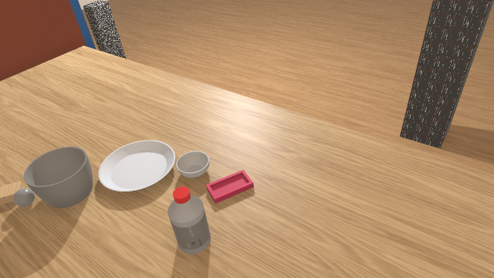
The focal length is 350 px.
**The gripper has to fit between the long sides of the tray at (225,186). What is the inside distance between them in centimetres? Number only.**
4

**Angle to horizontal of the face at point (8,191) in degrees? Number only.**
1

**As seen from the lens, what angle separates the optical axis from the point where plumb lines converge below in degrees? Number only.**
52

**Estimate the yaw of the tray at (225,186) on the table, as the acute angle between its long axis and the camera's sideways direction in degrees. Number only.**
27

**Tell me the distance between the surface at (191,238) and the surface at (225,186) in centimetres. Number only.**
18

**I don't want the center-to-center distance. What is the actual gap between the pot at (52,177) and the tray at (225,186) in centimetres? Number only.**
27

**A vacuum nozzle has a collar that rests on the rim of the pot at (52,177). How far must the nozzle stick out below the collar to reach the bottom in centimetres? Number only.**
8

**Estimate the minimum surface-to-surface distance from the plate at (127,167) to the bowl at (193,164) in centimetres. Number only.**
1

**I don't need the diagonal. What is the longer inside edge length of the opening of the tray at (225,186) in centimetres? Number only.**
8

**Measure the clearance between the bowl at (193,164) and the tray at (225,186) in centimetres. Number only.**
3

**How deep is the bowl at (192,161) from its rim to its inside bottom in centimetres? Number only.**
3

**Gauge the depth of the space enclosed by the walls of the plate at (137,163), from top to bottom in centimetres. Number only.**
2

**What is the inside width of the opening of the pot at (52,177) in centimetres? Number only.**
13

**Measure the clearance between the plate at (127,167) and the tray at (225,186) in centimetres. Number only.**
10

